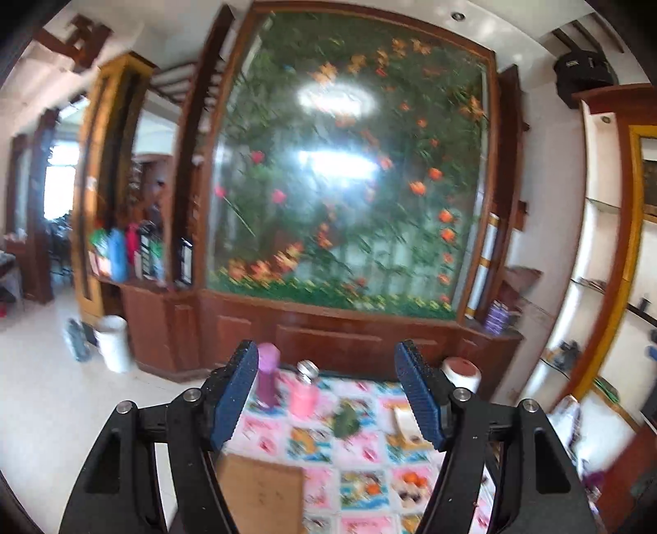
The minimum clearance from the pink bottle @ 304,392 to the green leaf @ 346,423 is 7.2 cm.
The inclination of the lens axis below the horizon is 13 degrees.
